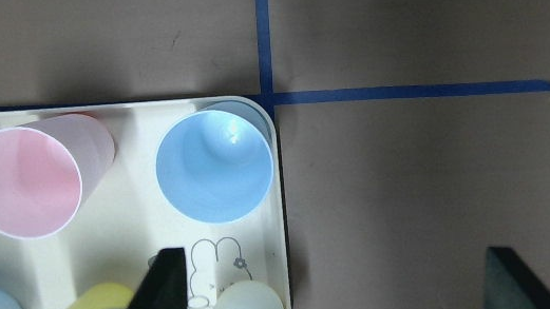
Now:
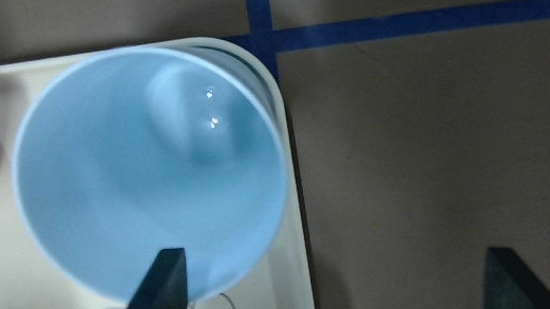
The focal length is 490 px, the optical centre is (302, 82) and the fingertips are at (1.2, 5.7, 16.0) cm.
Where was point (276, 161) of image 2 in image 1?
[269, 165]
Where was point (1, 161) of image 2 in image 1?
[116, 153]
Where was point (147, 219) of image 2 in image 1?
[201, 188]
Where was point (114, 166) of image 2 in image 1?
[186, 160]
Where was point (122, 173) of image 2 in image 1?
[190, 164]
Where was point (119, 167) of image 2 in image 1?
[188, 161]
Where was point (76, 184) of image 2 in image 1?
[172, 168]
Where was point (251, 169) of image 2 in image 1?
[254, 167]
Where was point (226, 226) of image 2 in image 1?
[241, 194]
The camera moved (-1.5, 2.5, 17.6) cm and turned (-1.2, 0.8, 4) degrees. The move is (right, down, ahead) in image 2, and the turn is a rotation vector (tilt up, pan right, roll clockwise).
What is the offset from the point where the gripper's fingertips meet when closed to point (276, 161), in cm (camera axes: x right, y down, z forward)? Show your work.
Same point in image 1: (269, 165)
Lens distortion: small
Without the rotation = (269, 165) rotated by (1.2, -0.8, -4) degrees = (268, 157)
Shift in x = 268 - 276 = -8 px, too small to triangulate
Depth: about 19.1 cm
Right of the camera = (x - centre x) * depth / focal length = (276 - 302) * 19.1 / 490 = -1.0 cm
Down from the camera = (y - centre y) * depth / focal length = (161 - 82) * 19.1 / 490 = 3.1 cm
From the fingertips = (right, down, depth) - fingertips = (-1.0, 3.1, 19.1) - (1.2, 5.7, 16.0) = (-2.2, -2.6, 3.1) cm
Between the fingers? no
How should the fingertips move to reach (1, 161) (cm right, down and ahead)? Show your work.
Same point in image 1: (116, 153)
Lens distortion: small
Without the rotation = (116, 153) rotated by (1.2, -0.8, -4) degrees = (114, 156)
Shift in x = 114 - 1 = 113 px
Pixels from centre = 114 - 302 = -188 px
Depth = (focal length * move right - pixels from centre * move ahead) / shift = (490 * (-1.5) - (-188) * 17.6) / 113 = (-735 - (-3308.8)) / 113 = 2573.8 / 113 = 22.8 cm
Right of the camera = (x - centre x) * depth / focal length = (1 - 302) * 22.8 / 490 = -14.0 cm
Down from the camera = (y - centre y) * depth / focal length = (161 - 82) * 22.8 / 490 = 3.7 cm
From the fingertips = (right, down, depth) - fingertips = (-14.0, 3.7, 22.8) - (1.2, 5.7, 16.0) = (-15.2, -2.0, 6.8) cm
Between the fingers? no
